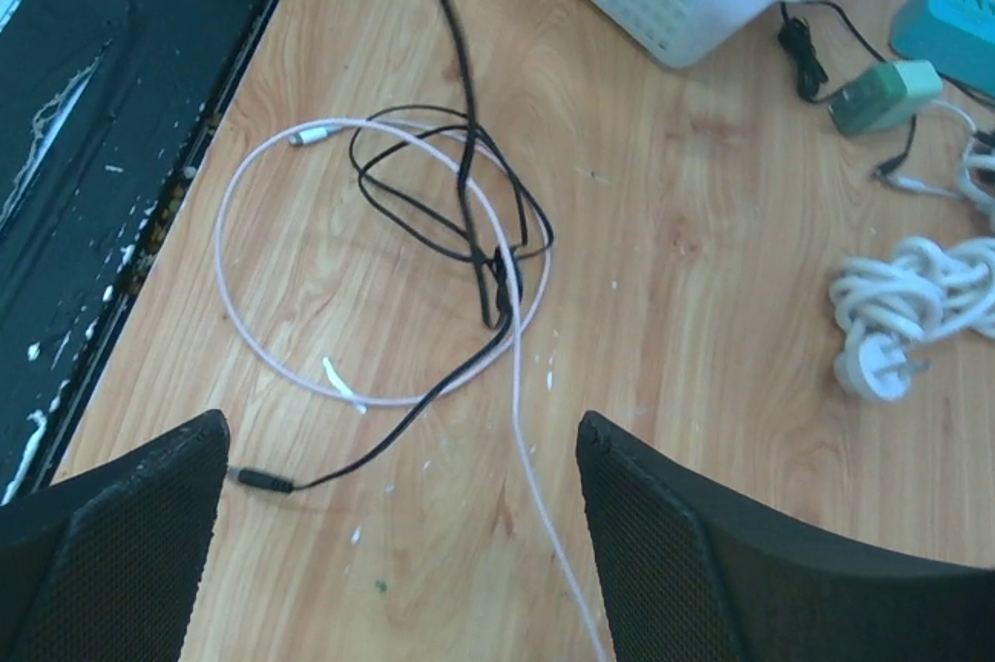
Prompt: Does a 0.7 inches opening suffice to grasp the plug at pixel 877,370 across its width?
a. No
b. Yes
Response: a

